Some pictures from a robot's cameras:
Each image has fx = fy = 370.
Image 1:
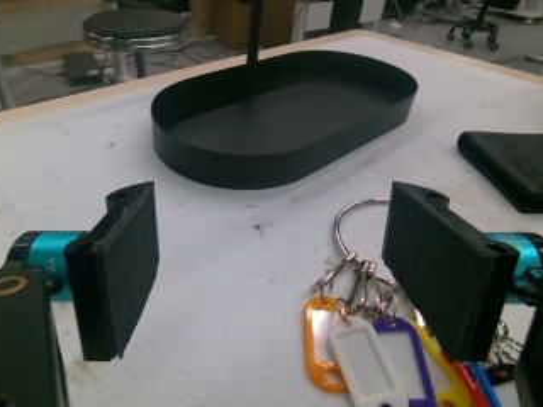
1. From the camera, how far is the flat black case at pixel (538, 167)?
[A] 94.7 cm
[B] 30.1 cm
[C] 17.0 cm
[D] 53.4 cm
[B]
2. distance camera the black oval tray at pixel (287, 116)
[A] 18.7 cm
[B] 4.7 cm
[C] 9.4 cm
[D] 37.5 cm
[D]
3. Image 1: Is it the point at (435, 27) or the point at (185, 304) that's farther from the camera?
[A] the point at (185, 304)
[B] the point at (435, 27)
[B]
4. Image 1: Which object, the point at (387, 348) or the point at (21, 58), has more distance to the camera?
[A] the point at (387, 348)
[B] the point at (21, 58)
[B]
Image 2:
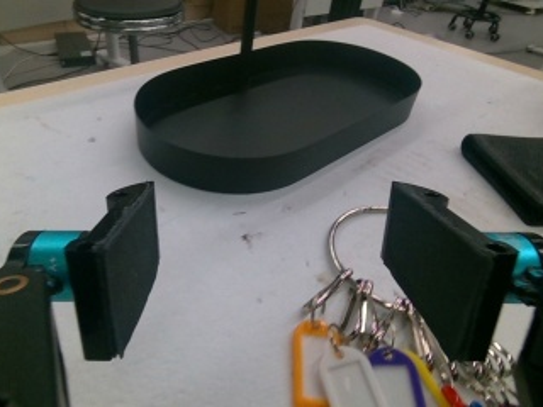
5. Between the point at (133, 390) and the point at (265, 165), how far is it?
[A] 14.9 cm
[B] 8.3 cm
[A]
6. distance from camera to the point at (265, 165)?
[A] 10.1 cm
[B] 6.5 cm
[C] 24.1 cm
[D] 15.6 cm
[C]
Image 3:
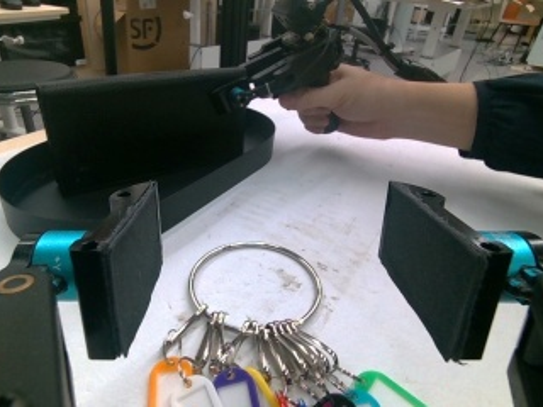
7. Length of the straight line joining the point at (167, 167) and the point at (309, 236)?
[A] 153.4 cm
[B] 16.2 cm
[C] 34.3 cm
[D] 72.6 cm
[B]
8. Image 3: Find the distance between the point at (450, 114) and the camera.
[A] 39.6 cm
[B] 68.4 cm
[A]
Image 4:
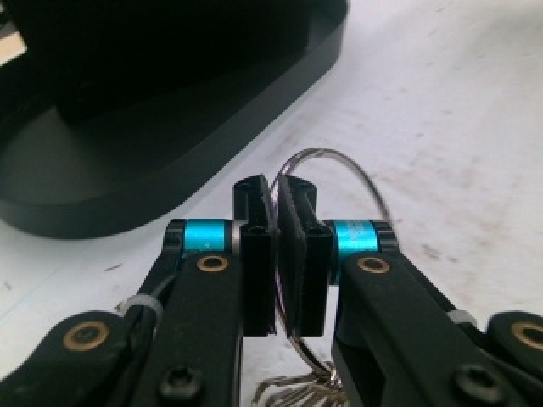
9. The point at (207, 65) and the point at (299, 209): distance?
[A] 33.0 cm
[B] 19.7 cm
[B]
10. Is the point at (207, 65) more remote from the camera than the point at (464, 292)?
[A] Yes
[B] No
[A]
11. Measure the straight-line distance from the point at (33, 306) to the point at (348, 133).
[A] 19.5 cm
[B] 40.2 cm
[A]
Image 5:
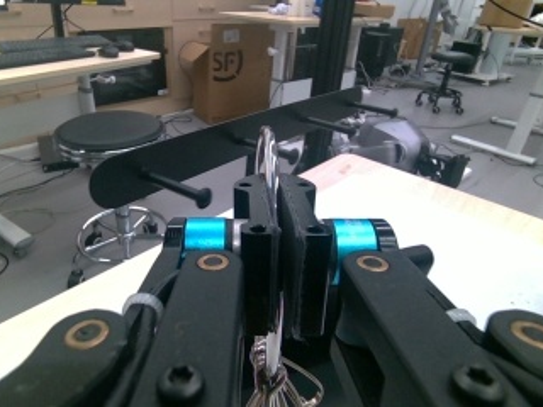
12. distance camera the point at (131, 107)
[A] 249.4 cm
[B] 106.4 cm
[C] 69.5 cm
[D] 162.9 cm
[A]
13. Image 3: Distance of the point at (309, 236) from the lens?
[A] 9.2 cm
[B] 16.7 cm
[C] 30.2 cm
[C]
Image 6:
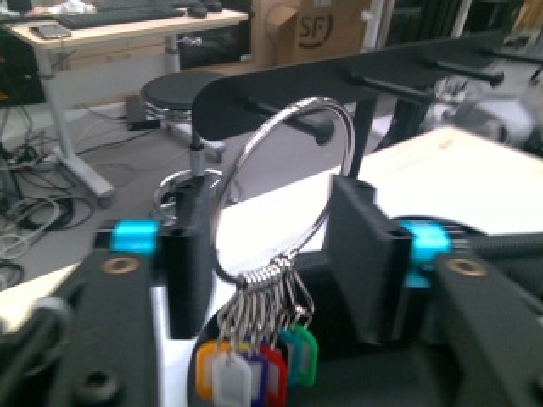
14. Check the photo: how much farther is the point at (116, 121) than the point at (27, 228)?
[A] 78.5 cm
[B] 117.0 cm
[A]
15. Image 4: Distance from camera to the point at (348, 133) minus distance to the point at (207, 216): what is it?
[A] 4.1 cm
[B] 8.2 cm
[A]
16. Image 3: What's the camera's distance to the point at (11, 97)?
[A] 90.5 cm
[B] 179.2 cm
[A]
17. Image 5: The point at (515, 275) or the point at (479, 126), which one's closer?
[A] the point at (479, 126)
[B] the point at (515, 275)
[B]
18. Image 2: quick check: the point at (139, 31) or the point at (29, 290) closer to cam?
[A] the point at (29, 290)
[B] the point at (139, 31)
[A]
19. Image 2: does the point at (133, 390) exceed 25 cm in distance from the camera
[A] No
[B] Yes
[A]
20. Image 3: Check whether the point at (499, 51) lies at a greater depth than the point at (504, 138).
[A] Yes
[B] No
[A]
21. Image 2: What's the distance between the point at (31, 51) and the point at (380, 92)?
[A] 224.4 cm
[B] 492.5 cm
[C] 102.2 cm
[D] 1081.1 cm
[A]
